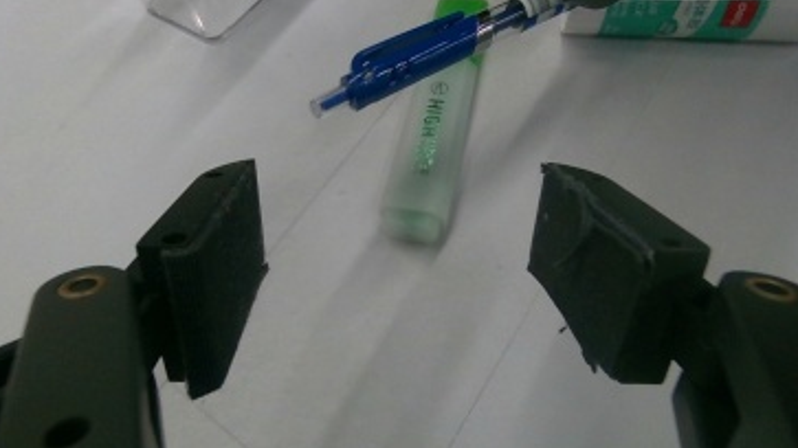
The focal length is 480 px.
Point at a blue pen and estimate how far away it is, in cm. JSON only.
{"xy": [420, 51], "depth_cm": 14.2}
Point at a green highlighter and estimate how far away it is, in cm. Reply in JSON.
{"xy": [420, 192], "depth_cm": 17.1}
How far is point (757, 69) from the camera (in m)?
0.193
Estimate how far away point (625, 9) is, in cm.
19.1
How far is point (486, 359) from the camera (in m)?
0.157
